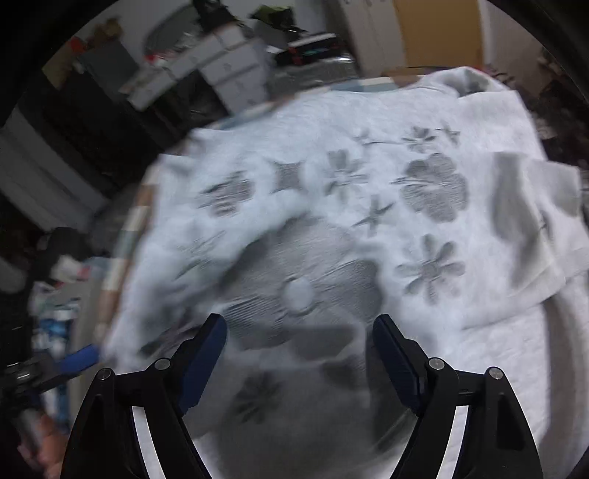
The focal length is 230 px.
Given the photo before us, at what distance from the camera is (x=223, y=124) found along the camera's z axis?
16.41 inches

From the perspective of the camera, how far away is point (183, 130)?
1.355 metres

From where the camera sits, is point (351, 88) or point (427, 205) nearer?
point (427, 205)

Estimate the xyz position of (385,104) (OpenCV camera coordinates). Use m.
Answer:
(0.101, -0.177, 0.214)

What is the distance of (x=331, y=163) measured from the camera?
197 millimetres

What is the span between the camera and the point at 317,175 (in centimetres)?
19.4

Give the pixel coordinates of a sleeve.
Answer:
[530,221]

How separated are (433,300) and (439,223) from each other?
2.26 inches

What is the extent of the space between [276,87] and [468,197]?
3.671 feet

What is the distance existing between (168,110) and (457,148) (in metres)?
1.817

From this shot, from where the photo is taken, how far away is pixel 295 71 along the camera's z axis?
81.4 cm

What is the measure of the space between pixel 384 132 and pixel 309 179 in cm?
9.4

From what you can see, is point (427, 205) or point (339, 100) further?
point (339, 100)

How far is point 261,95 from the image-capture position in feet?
3.671

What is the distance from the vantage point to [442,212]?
144mm

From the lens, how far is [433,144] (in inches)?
6.63

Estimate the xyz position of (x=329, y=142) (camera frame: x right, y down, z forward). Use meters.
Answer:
(0.029, -0.114, 0.212)

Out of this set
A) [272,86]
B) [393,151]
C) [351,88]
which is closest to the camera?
[393,151]
